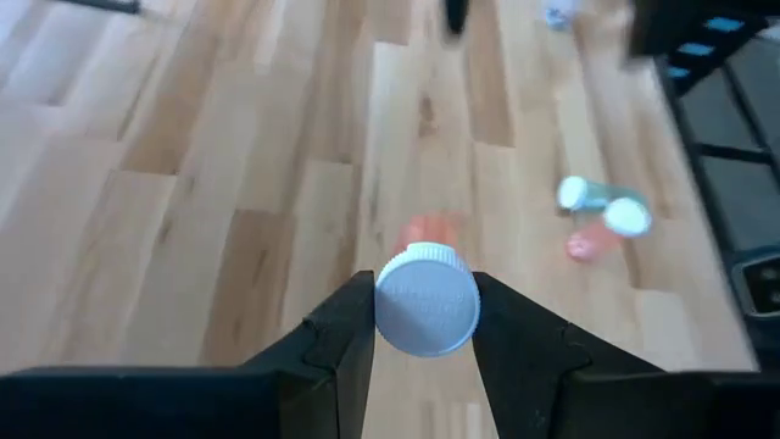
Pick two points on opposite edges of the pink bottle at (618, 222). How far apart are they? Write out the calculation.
Actual size ≈ 6.5 cm
Opposite edges: (567, 249), (646, 208)
Size in pixels = √((646 − 567)² + (249 − 208)²) = 89 px
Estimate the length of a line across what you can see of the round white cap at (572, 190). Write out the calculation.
Actual size ≈ 2.7 cm
Opposite edges: (572, 176), (572, 209)
Size in pixels = 209 − 176 = 33 px
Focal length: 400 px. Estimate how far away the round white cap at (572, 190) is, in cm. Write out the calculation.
Depth = focal length × actual size / size in pixels = 400 × 2.7 / 33 = 32.7 cm
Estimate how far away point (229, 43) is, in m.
0.339
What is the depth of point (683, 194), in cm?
36.5
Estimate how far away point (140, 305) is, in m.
0.240
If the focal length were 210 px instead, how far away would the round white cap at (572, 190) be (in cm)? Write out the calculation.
Depth = focal length × actual size / size in pixels = 210 × 2.7 / 33 = 17.2 cm
